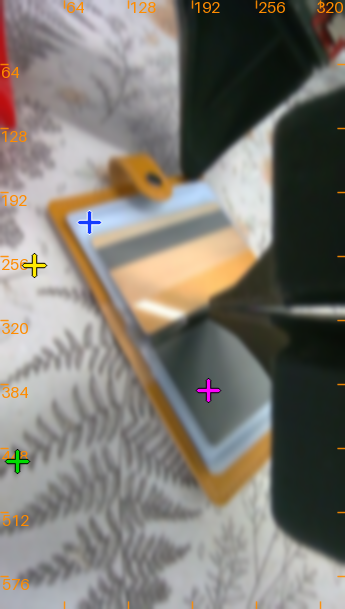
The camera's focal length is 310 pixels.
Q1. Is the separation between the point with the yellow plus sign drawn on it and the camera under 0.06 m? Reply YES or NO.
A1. NO

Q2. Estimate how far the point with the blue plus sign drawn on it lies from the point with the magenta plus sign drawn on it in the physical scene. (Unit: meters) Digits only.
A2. 0.096

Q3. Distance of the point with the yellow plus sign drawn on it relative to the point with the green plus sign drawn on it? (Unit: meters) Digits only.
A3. 0.081

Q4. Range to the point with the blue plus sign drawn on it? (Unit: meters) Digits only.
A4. 0.148

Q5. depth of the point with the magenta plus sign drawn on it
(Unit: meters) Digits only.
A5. 0.138

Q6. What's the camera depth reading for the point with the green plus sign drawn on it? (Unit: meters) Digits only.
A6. 0.111

